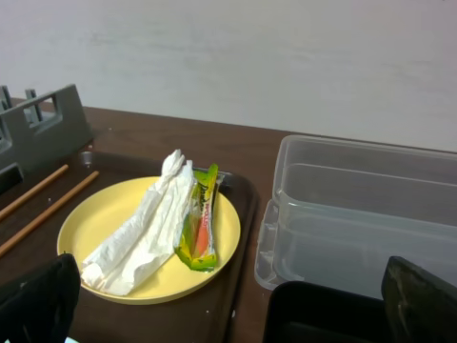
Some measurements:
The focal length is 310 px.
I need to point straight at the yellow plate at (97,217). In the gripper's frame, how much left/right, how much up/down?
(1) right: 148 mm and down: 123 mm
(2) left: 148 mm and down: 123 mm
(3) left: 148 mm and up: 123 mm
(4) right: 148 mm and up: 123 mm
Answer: (2)
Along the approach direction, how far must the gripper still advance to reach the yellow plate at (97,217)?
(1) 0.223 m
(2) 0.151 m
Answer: (1)
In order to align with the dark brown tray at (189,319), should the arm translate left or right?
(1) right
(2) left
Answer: (2)
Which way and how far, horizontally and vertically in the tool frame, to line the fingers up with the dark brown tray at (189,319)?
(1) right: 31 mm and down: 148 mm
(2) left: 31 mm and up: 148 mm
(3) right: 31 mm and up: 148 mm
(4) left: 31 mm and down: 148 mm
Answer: (4)
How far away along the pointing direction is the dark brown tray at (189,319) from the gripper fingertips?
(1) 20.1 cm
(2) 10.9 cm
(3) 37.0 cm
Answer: (2)
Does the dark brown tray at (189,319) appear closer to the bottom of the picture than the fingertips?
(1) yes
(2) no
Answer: (1)
